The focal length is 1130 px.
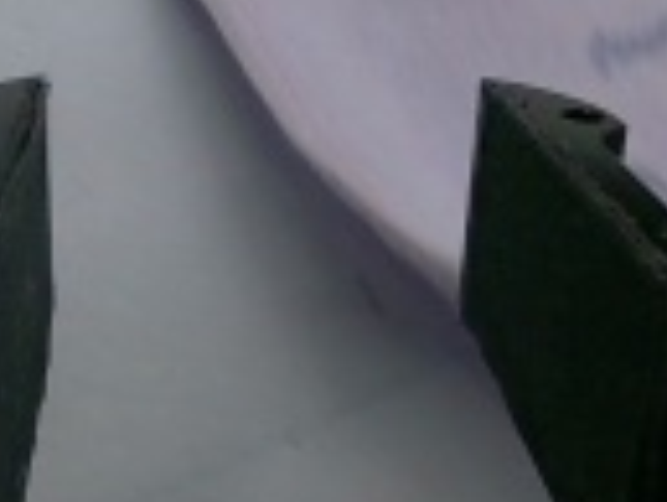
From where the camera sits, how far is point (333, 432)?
145 millimetres

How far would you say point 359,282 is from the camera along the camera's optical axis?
15.5cm

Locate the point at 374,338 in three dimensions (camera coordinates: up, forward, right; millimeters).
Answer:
(-11, 153, 5)

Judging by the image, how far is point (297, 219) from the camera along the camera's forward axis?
0.156 m

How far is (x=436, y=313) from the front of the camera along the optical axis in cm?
15.8

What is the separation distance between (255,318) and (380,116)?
40 mm

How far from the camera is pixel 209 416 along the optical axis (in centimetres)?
13.9

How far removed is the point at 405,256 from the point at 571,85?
0.049 m

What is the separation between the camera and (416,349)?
0.508 feet

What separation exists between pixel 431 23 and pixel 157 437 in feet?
0.271

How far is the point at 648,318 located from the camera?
0.079 m

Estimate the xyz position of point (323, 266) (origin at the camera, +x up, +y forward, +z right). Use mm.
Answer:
(-2, 154, -2)

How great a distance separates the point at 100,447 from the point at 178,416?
10 millimetres

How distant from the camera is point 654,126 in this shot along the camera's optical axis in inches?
7.47

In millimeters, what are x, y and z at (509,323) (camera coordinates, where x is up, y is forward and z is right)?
(-6, 101, 15)

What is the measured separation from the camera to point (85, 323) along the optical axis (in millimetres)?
137
